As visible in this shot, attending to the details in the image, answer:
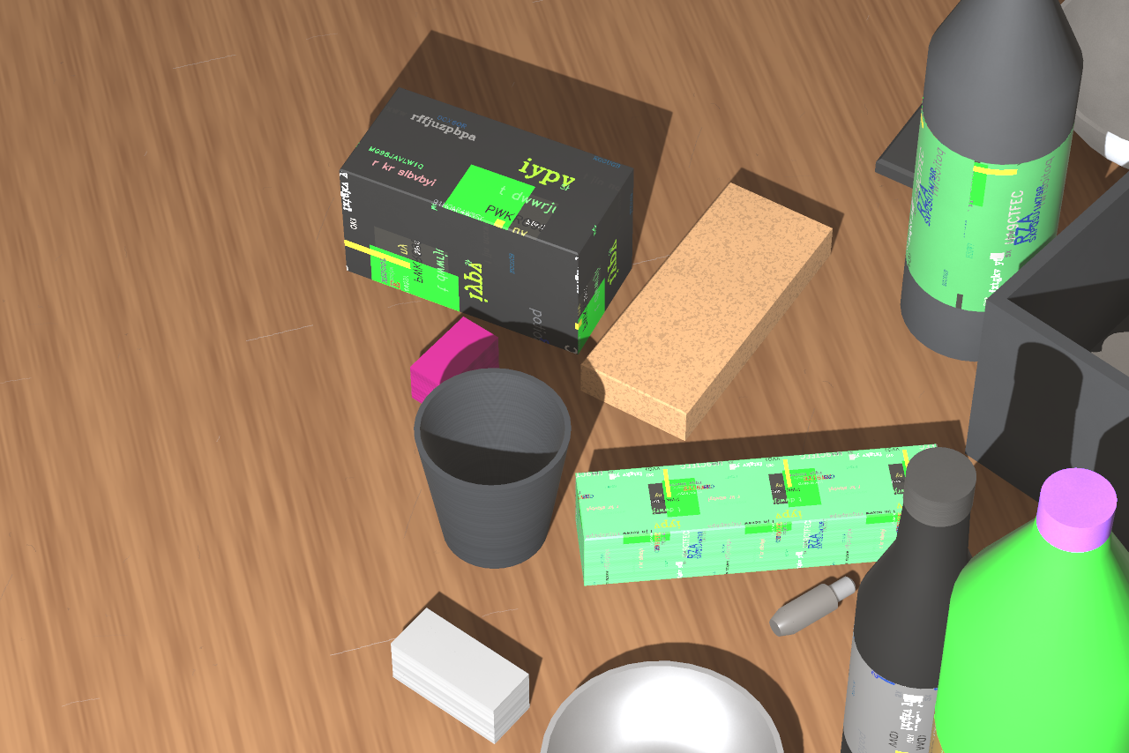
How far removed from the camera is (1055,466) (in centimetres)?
171.8

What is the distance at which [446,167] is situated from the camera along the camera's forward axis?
1788 mm

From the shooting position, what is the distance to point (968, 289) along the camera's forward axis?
176.4cm

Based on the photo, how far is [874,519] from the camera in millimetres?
1695

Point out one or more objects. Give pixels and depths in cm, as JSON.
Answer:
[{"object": "plug", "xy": [811, 607], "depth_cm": 168.8}, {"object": "box", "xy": [488, 219], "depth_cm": 176.4}]

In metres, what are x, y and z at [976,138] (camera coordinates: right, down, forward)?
(0.201, -0.116, 1.682)

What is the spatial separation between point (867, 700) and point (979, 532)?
0.658 ft

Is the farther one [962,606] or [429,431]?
[429,431]

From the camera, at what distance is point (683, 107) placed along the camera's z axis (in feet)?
6.320

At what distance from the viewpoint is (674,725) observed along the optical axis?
64.97 inches

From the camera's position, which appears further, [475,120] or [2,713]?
[475,120]

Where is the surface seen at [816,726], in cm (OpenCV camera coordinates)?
(12.1, 16.9, 165.9)

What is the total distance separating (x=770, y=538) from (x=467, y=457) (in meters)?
0.159

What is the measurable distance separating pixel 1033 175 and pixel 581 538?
28.6 centimetres

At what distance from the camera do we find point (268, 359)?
1809mm

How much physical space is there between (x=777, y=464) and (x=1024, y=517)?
132mm

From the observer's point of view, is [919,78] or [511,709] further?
[919,78]

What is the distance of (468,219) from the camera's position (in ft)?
5.801
